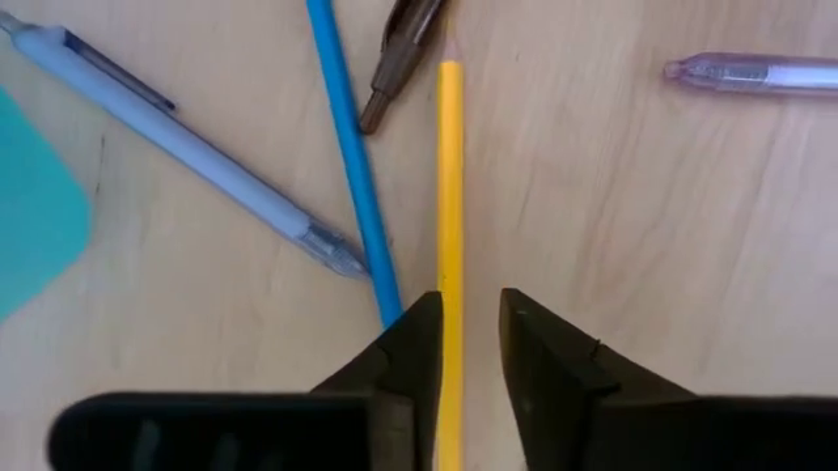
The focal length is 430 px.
Q: If the robot finishes with the grey-blue pen located at (50, 45) and moves on to the dark brown pen located at (411, 26), is its sideways motion in the image to the left or right?
A: right
Q: Suppose the picture is mirrored left-to-right. Is the blue pencil located at (368, 211) then to the left or right of the grey-blue pen located at (50, 45)?
A: left
Q: If objects in the photo were listed from top to bottom, which of the yellow pencil located at (449, 162) or the dark brown pen located at (411, 26) would come later?
A: the yellow pencil
